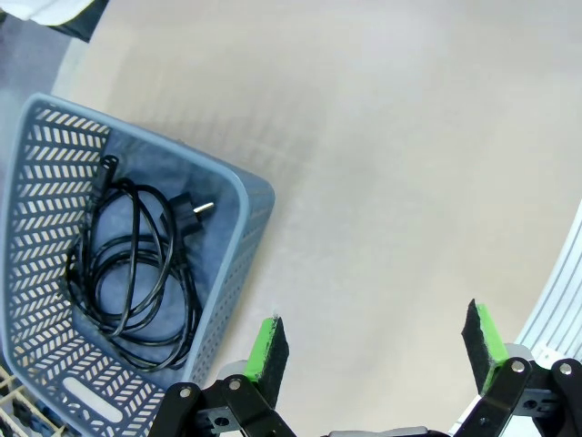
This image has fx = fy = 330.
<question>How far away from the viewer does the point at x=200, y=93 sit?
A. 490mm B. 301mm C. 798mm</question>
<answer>B</answer>
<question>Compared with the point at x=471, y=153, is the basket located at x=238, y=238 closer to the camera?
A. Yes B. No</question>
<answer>A</answer>
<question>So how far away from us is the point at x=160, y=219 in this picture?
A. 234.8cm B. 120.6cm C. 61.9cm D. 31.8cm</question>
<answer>D</answer>
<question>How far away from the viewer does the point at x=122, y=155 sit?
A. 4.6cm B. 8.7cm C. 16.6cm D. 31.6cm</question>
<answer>D</answer>
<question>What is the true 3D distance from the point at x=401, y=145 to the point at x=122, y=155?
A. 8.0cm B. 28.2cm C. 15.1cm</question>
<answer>B</answer>
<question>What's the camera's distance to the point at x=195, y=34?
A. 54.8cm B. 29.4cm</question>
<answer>B</answer>
